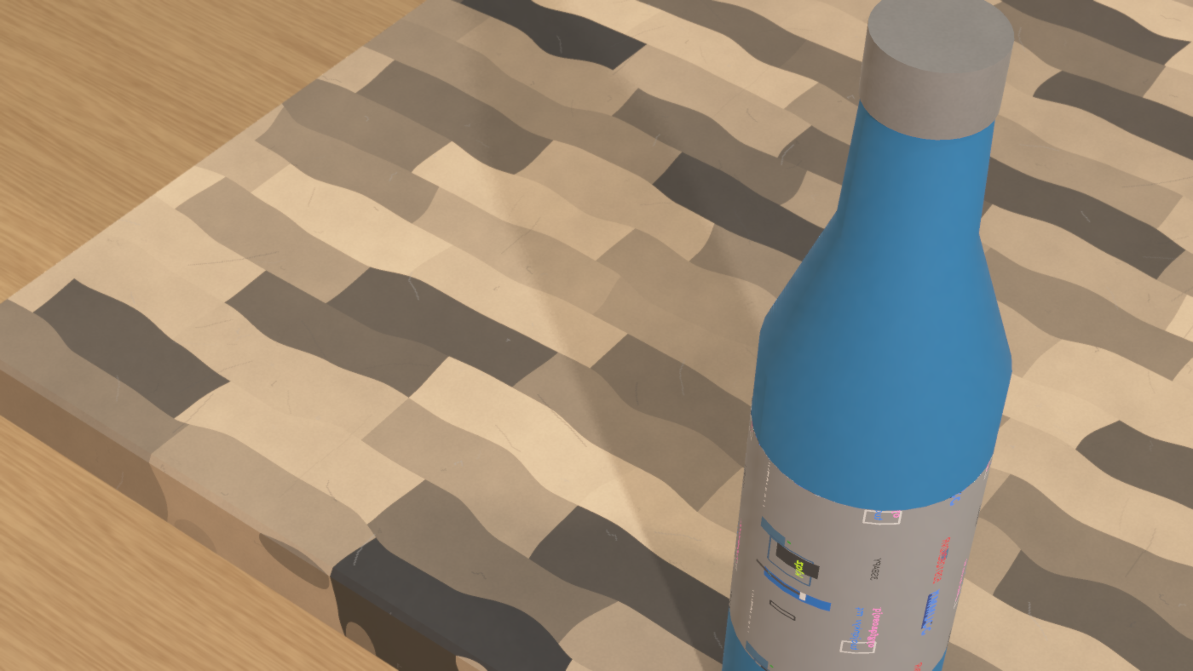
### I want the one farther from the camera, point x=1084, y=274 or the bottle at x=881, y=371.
Point x=1084, y=274 is the more distant one.

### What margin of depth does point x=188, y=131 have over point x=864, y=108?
It's 1325 mm farther away.

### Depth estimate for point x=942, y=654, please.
Maybe 542 mm.

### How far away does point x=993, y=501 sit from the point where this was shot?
Its depth is about 636 mm.

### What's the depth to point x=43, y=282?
The camera is 697 mm from point x=43, y=282.

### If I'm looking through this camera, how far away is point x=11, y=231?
1658 mm, roughly.

